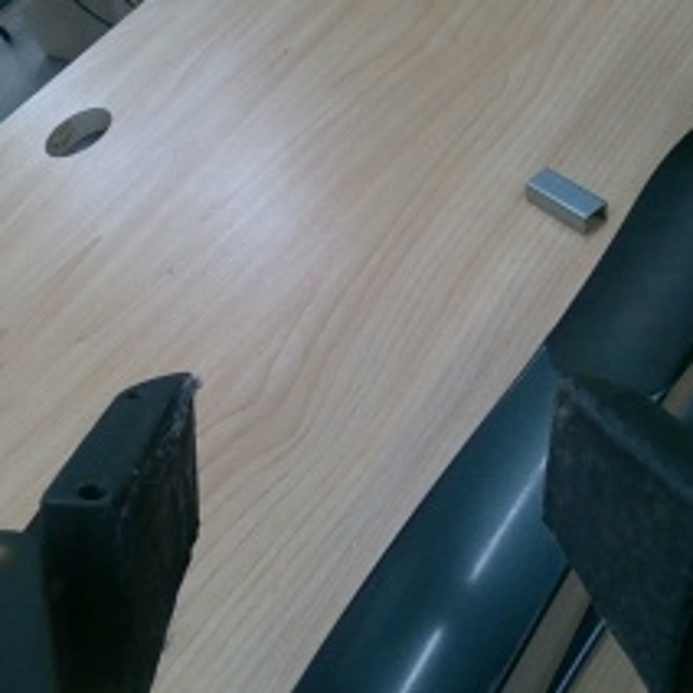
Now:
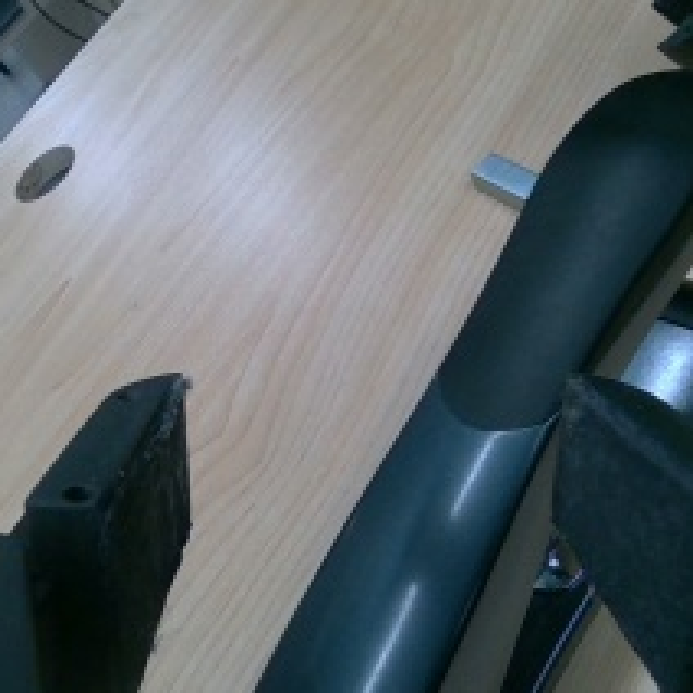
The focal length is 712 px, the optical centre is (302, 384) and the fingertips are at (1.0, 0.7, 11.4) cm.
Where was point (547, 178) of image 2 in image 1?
[656, 180]
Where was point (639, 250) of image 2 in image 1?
out of view
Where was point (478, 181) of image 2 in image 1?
[532, 193]
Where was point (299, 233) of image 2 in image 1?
[345, 221]
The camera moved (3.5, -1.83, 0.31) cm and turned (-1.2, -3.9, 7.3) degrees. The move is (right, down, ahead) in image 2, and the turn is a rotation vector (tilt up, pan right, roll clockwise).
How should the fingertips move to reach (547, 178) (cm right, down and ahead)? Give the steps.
Match in image 1: (656, 180)
Lens distortion: small
With the camera's turn undone = (656, 180) rotated by (1.2, 3.9, -7.3) degrees = (690, 108)
Shift in x = 690 − 547 = 143 px
Pixels from centre = 690 − 302 = 388 px
Depth = (focal length × move right − pixels from centre × move ahead) ÷ shift = (712 × 3.5 − 388 × 0.31) ÷ 143 = (2492 − 120.28) ÷ 143 = 2371.72 ÷ 143 = 16.6 cm
Right of the camera = (x − centre x) × depth ÷ focal length = (547 − 302) × 16.6 ÷ 712 = 5.7 cm
Down from the camera = (y − centre y) × depth ÷ focal length = (178 − 384) × 16.6 ÷ 712 = -4.8 cm
Offset = (right, down, depth) − fingertips = (5.7, -4.8, 16.6) − (1.0, 0.7, 11.4) = (4.7, -5.5, 5.2) cm
Between the fingers? no
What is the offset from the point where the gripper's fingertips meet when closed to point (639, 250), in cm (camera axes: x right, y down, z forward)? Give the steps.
Match in image 1: out of view, so can't triangulate
Depth ≈ 14.0 cm
Right of the camera = (x − centre x) × depth ÷ focal length = (639 − 302) × 14.0 ÷ 712 = 6.6 cm
Down from the camera = (y − centre y) × depth ÷ focal length = (250 − 384) × 14.0 ÷ 712 = -2.6 cm
Offset = (right, down, depth) − fingertips = (6.6, -2.6, 14.0) − (1.0, 0.7, 11.4) = (5.6, -3.3, 2.6) cm
Between the fingers? no
